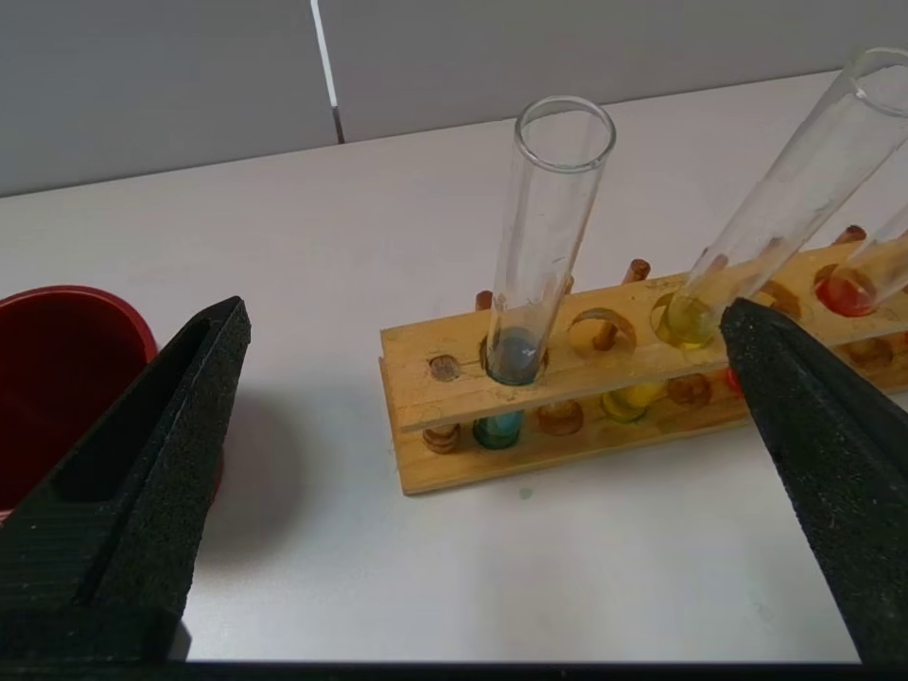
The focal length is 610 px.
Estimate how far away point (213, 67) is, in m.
0.32
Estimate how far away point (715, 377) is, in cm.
27.7
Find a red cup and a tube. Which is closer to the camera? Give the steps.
Red cup: pixel (31, 367), depth ≈ 23.2 cm
Tube: pixel (884, 93), depth ≈ 12.4 cm
Compare the depths: 12.4 < 23.2
Closer to the camera: tube
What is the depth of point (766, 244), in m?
0.16
